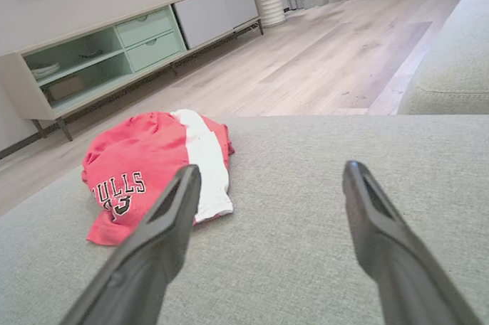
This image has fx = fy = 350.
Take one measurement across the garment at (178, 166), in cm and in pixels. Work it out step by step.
Physical size ≈ 14.7 cm
Endpoints: (89, 190), (231, 152)
Apparent size = √((231 − 89)² + (190 − 152)²) = 147 px
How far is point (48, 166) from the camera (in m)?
1.633
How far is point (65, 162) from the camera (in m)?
1.623
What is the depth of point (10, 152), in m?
1.947
